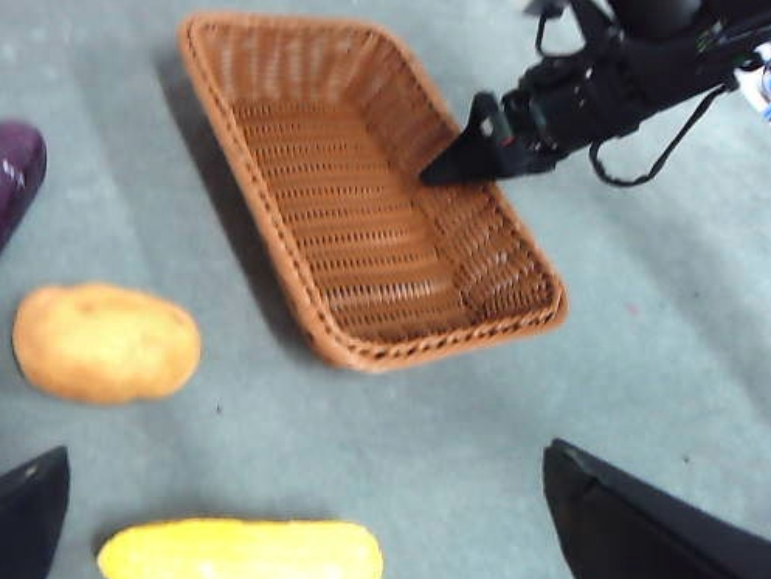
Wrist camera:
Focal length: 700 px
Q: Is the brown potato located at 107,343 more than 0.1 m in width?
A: No
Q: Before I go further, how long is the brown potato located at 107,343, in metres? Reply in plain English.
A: Around 0.092 m long.
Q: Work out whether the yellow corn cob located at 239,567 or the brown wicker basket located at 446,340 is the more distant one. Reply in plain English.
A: My answer is the brown wicker basket.
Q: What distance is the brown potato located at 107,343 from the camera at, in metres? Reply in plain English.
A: Close to 0.341 m.
